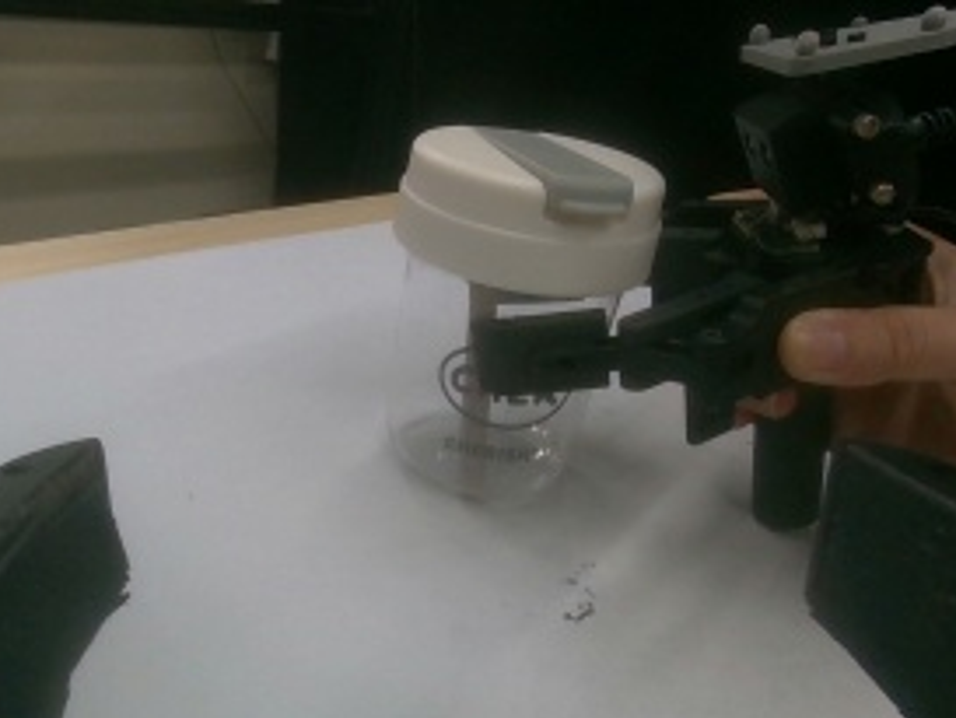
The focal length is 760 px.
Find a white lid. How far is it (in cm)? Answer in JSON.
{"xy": [530, 208], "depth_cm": 20.8}
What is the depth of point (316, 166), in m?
1.63
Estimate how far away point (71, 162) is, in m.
1.51
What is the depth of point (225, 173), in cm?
177.3
